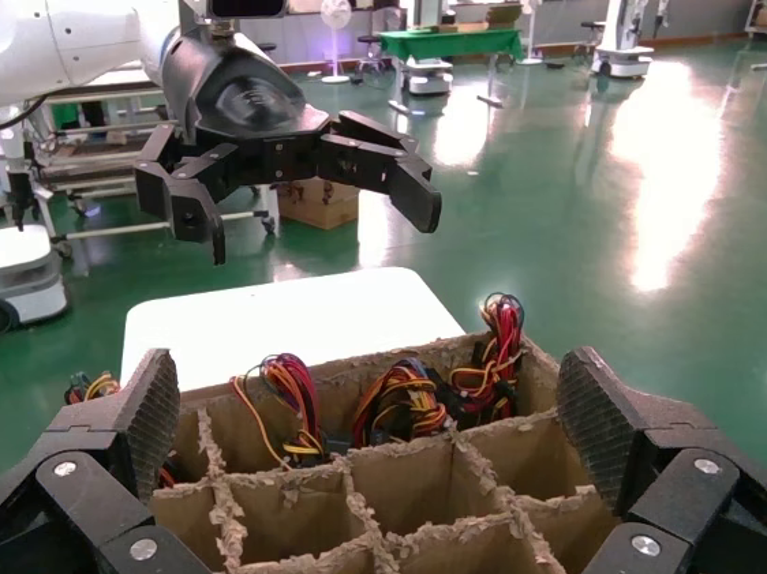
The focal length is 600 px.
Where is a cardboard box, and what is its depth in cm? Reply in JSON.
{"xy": [315, 201], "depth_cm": 330.3}
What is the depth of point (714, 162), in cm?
391.2
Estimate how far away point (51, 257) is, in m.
2.39
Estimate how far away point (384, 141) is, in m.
0.33
